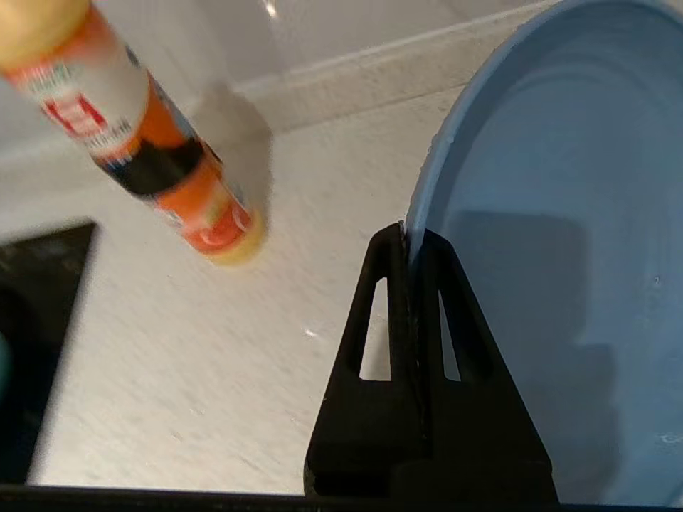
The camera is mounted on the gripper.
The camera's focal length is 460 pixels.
**Question:** Is distance camera to the orange-labelled bottle at (124, 127) smaller than 4.7 inches? (yes/no)
**Answer:** No.

**Question:** Is distance camera to the surface at (205, 454) smaller than 8 inches? (yes/no)
**Answer:** No.

**Question:** Is distance camera to the surface at (62, 291) smaller than 10 inches? (yes/no)
**Answer:** No.

**Question:** Is distance camera to the surface at (59, 321) smaller than 30 inches? (yes/no)
**Answer:** Yes.

**Question:** Is distance camera to the surface at (611, 107) smaller than 5 inches? (yes/no)
**Answer:** No.

**Question:** Is distance camera to the surface at (196, 279) smaller than 28 inches? (yes/no)
**Answer:** Yes.

**Question:** Compute the depth of the surface at (677, 136) in camera coordinates. (Unit: inches)
**Answer:** 7.6 inches.

